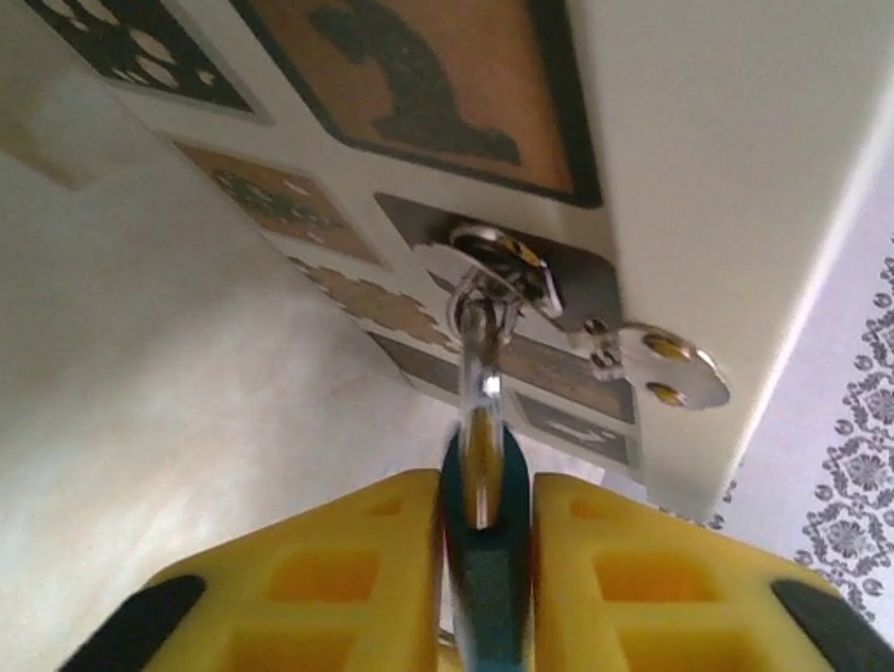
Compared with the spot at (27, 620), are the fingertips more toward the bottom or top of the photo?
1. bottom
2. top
2
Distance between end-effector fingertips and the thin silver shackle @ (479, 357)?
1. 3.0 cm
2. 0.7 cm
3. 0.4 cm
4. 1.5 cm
1
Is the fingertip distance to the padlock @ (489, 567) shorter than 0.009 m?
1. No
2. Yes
1
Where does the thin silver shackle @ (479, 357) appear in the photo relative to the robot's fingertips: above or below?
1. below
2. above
2
